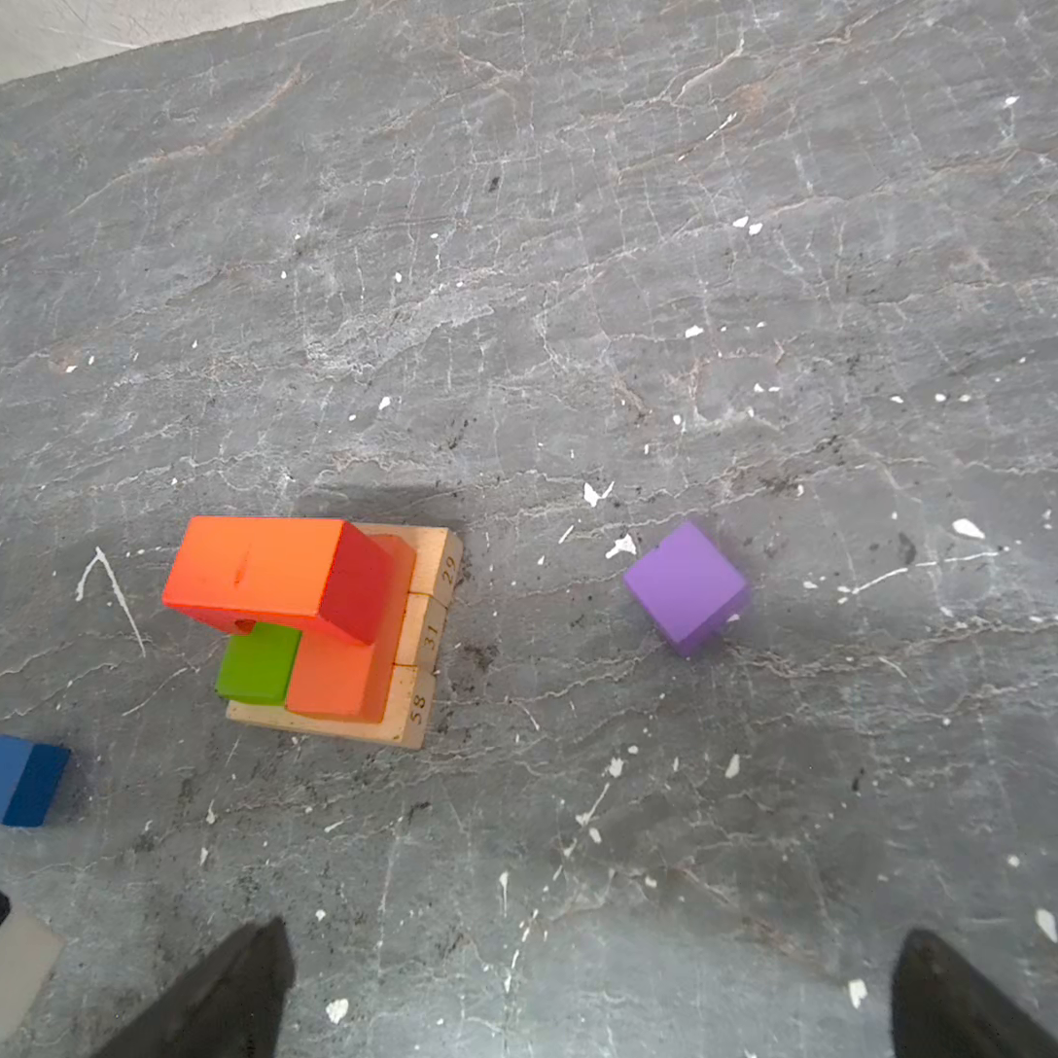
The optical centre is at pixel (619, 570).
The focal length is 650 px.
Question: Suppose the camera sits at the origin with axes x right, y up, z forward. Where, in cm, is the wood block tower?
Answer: (-8.1, -1.3, 19.9)

